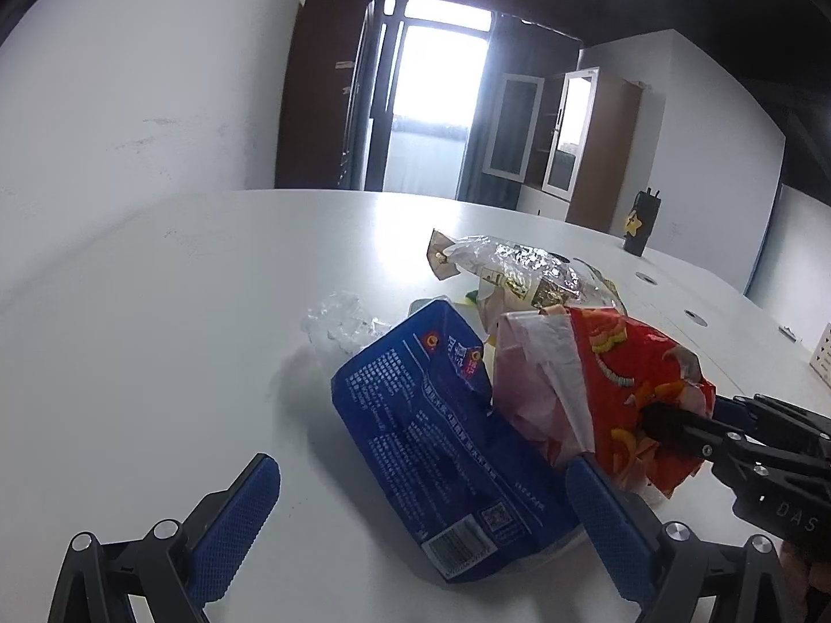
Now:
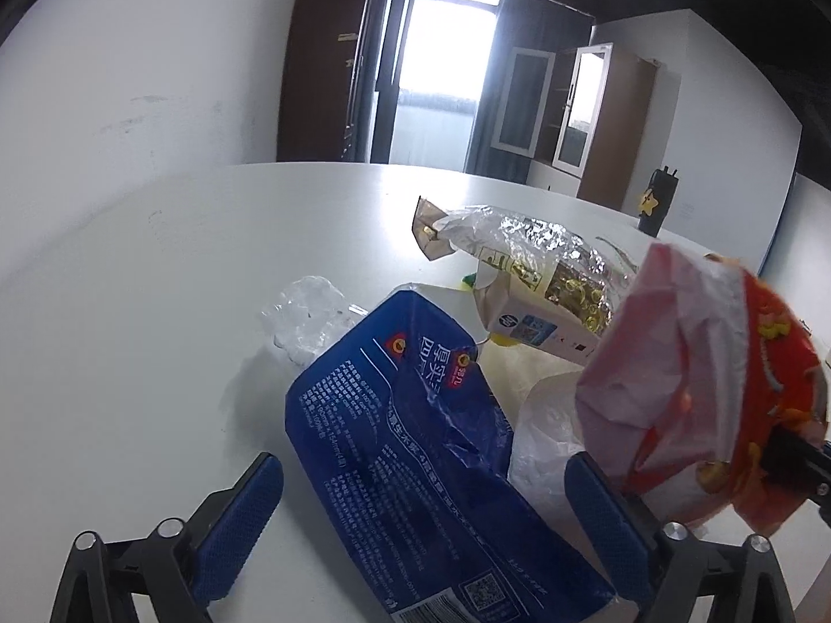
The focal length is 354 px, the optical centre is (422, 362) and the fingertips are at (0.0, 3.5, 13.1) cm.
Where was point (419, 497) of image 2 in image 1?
[444, 451]
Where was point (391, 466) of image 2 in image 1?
[422, 429]
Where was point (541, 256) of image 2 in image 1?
[528, 274]
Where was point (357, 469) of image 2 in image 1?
[394, 431]
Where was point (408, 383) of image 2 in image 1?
[441, 365]
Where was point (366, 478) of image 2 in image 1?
[402, 438]
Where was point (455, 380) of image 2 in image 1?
[469, 370]
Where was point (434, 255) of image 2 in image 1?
[443, 275]
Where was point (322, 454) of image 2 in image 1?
[365, 421]
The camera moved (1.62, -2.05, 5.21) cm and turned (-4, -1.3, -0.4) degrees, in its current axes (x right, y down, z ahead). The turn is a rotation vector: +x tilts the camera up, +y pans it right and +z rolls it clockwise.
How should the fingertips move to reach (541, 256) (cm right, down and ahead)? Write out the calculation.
Same point in image 1: (528, 274)
Lens distortion: small
With the camera's turn undone = (528, 274) rotated by (4, 1.3, 0.4) degrees = (540, 247)
Parallax in y = 247 - 256 = -9 px, too small to triangulate
Depth: about 17.4 cm
Right of the camera: about 6.3 cm
Down from the camera: about -5.6 cm
From the fingertips = (right, down, depth) - fingertips = (6.3, -5.6, 17.4) - (0.0, 3.5, 13.1) = (6.3, -9.1, 4.3) cm
If I closed now, would that point be between the fingertips? no
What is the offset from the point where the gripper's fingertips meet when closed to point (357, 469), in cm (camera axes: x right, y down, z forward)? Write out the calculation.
Same point in image 1: (394, 431)
Lens distortion: small
With the camera's turn undone = (394, 431) rotated by (4, 1.3, 0.4) degrees = (402, 405)
Parallax in y = 405 - 469 = -64 px
Pixels from centre = 405 - 362 = 43 px
Depth = (focal length * move down - pixels from centre * move ahead) / parallax = (354 * (-2.05) - 43 * 5.21) / (-64) = (-725.7 - 224.03) / (-64) = -949.73 / (-64) = 14.8 cm
Right of the camera: about -2.9 cm
Down from the camera: about 4.7 cm
From the fingertips = (right, down, depth) - fingertips = (-2.9, 4.7, 14.8) - (0.0, 3.5, 13.1) = (-2.9, 1.2, 1.7) cm
If I closed now, would that point be between the fingertips? maybe
